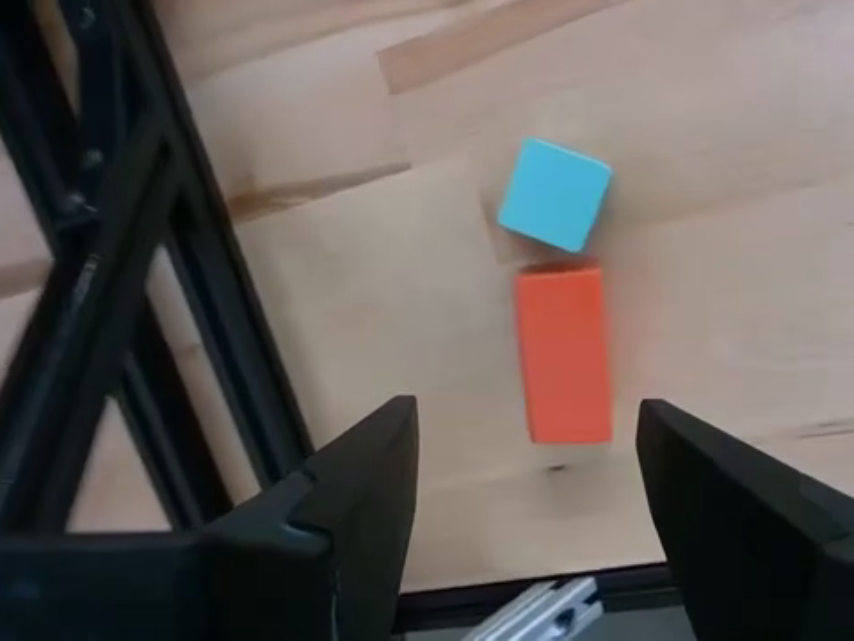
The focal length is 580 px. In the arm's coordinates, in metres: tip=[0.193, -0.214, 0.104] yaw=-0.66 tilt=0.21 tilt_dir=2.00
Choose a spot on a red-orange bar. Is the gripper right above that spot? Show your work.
Red-orange bar: at (564, 353)
Where the gripper would land: (569, 316)
Offset right in the picture: about 0.000 m
Offset up in the picture: about -0.013 m
Picture right, in the arm's axes = (cos(yaw), sin(yaw)) = (cos(-0.66), sin(-0.66)) = (0.790, -0.613)
Picture up, in the arm's axes = (-sin(yaw), cos(yaw)) = (0.613, 0.790)
Move = offset right * picture right + offset up * picture up = 0.000 * (0.790, -0.613) + (-0.013) * (0.613, 0.790) = (-0.008, -0.010) m
Target = tip + move = (0.193, -0.214) + (-0.008, -0.010) = (0.185, -0.224) m
Distance to move = sqrt((-0.008)^2 + (-0.010)^2) = 0.013 m
Lined up (within 0.02 m)? 0.013 < 0.02, so yes
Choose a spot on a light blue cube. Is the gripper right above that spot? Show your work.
Light blue cube: at (552, 196)
Where the gripper would land: (569, 316)
Offset right in the picture: about -0.006 m
Offset up in the picture: about 0.040 m
Picture right, in the arm's axes = (cos(yaw), sin(yaw)) = (cos(-0.66), sin(-0.66)) = (0.790, -0.613)
Picture up, in the arm's axes = (-sin(yaw), cos(yaw)) = (0.613, 0.790)
Move = offset right * picture right + offset up * picture up = -0.006 * (0.790, -0.613) + 0.040 * (0.613, 0.790) = (0.020, 0.035) m
Target = tip + move = (0.193, -0.214) + (0.020, 0.035) = (0.213, -0.179) m
Distance to move = sqrt(0.020^2 + 0.035^2) = 0.040 m
Lined up (within 0.02 m)? 0.040 >= 0.02, so no
